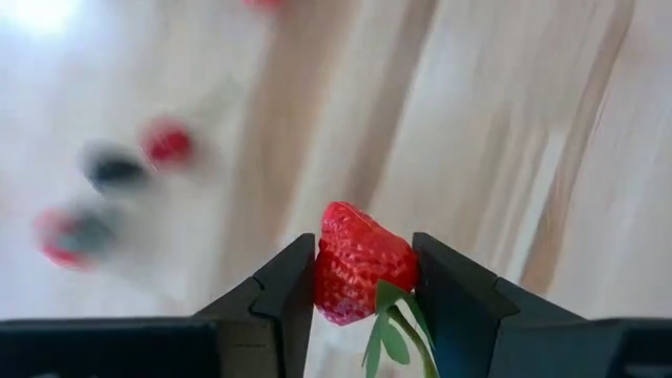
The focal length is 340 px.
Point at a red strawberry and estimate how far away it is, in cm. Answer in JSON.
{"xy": [364, 256], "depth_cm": 9.2}
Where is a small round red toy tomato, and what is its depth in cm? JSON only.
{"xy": [169, 142], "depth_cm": 20.6}
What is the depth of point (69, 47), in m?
0.225
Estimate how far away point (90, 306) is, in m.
0.220
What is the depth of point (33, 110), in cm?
22.8
